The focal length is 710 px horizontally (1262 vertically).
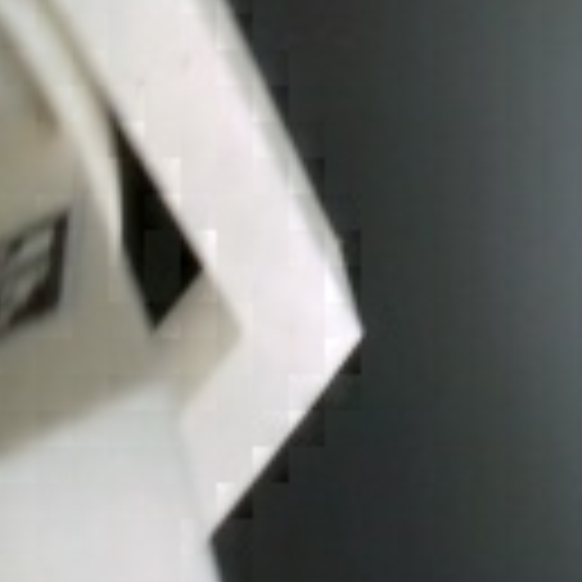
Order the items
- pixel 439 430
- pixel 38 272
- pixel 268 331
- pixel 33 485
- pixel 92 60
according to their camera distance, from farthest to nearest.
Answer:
pixel 439 430 → pixel 268 331 → pixel 92 60 → pixel 38 272 → pixel 33 485

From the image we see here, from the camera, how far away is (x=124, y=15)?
135 mm

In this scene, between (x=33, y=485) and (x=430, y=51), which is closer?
(x=33, y=485)

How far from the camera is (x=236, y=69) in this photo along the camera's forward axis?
14.4 centimetres

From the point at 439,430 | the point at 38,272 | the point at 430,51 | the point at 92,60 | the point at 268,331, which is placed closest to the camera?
the point at 38,272

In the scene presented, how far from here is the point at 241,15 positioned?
171mm

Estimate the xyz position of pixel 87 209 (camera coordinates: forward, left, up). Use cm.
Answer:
(12.0, 3.3, 0.7)

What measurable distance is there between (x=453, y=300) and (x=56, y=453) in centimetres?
13.6

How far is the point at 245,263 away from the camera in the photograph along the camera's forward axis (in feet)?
0.505

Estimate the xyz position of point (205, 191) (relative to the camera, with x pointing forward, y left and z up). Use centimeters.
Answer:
(14.8, 1.7, 1.1)

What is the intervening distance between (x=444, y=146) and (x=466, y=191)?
1.1cm

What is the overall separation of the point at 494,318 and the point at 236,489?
0.085m

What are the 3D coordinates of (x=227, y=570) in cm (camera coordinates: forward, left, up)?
(21.6, 1.9, -4.7)

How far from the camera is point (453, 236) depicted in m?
0.197

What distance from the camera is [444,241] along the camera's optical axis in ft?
0.646

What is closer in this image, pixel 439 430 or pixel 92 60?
pixel 92 60

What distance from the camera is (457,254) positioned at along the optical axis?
199mm

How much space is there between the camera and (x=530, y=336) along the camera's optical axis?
0.691 ft

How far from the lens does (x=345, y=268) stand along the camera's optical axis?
0.194 metres

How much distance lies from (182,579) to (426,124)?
0.112 metres
